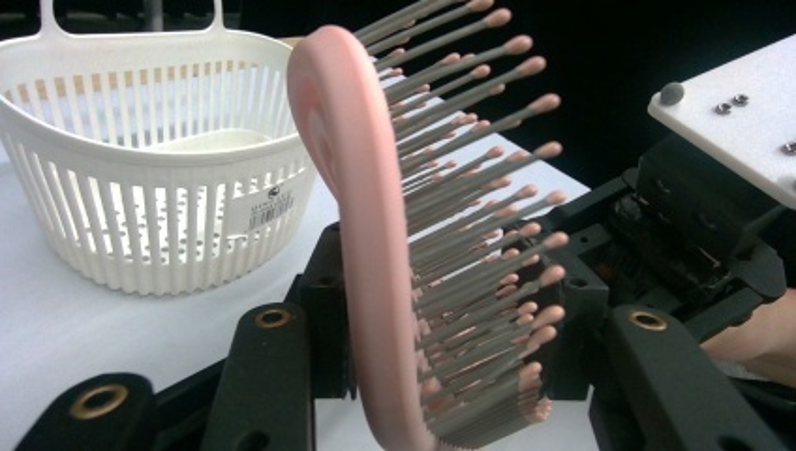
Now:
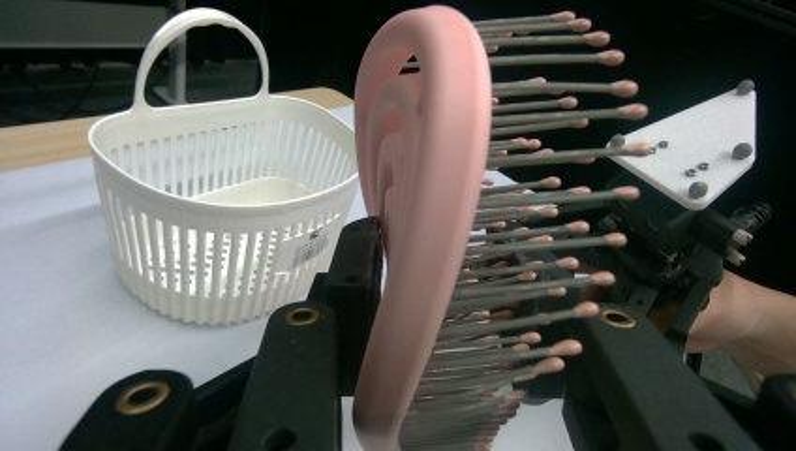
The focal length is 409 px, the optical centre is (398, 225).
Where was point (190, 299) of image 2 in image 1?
[129, 266]
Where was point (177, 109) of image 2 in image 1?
[104, 38]
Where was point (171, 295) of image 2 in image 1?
[107, 263]
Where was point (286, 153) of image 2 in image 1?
[250, 100]
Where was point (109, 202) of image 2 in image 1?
[12, 148]
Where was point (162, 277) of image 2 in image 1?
[92, 241]
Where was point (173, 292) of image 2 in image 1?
[109, 259]
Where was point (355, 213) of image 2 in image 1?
hidden
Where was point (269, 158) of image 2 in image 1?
[230, 106]
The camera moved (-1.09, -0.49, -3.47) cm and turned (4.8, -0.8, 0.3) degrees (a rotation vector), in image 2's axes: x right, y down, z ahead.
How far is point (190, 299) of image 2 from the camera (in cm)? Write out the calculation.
In image 1: (129, 266)
Lens distortion: small
Corrected for the turn = (129, 266) rotated by (-4.8, 0.8, -0.3) degrees = (134, 302)
Shift in x = 134 - 190 = -56 px
Pixels from centre = 134 - 398 = -264 px
Depth = (focal length * move right - pixels from centre * move ahead) / shift = (409 * (-1.09) - (-264) * (-3.47)) / (-56) = (-445.81 - 916.08) / (-56) = -1361.89 / (-56) = 24.3 cm
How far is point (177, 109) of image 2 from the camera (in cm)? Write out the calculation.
In image 1: (104, 38)
Lens distortion: small
Corrected for the turn = (104, 38) rotated by (-4.8, 0.8, -0.3) degrees = (121, 81)
Shift in x = 121 - 177 = -56 px
Pixels from centre = 121 - 398 = -277 px
Depth = (focal length * move right - pixels from centre * move ahead) / shift = (409 * (-1.09) - (-277) * (-3.47)) / (-56) = (-445.81 - 961.19) / (-56) = -1407 / (-56) = 25.1 cm
